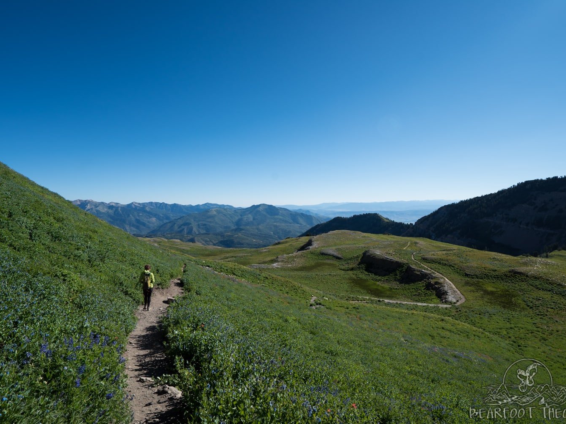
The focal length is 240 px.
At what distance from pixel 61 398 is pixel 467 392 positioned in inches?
795

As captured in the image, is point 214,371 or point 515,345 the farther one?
point 515,345

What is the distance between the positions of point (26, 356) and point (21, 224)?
1502 centimetres

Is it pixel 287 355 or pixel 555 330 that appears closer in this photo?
pixel 287 355

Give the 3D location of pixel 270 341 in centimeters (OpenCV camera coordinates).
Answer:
(-58, 584, 1081)

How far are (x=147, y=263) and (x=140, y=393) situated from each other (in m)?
18.5

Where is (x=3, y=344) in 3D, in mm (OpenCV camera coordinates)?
(-6276, 2979, 5210)

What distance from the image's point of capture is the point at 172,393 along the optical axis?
7.21m

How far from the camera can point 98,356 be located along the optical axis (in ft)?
20.0

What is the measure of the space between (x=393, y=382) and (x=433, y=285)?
49568 millimetres

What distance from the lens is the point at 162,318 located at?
1200cm

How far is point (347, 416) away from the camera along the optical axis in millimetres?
6226

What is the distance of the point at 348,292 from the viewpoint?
55.0 m

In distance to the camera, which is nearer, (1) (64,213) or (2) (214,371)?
(2) (214,371)

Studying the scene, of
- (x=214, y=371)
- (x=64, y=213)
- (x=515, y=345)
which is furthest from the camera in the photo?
(x=515, y=345)

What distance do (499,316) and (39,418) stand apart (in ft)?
184

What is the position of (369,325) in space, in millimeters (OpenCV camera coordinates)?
(10206, 13494, 28848)

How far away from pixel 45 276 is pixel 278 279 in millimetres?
37815

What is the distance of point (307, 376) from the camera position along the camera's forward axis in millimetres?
8601

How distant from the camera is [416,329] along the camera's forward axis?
30.8 m

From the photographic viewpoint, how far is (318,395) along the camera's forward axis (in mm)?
6789

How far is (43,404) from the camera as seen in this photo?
400 centimetres

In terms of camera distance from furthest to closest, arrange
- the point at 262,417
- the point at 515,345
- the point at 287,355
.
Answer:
the point at 515,345
the point at 287,355
the point at 262,417
